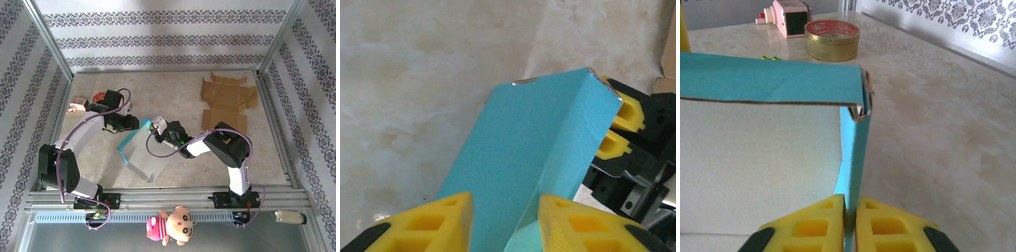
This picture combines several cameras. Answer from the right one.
how far ahead along the gripper direction is the round tin near (832, 39) 0.289 meters
What is the vertical displacement of the round tin near (832, 39) from the gripper axis in the end effector's frame? up 0.058 meters
Sideways distance, fingertips to the round tin near (832, 39)? left 0.024 meters
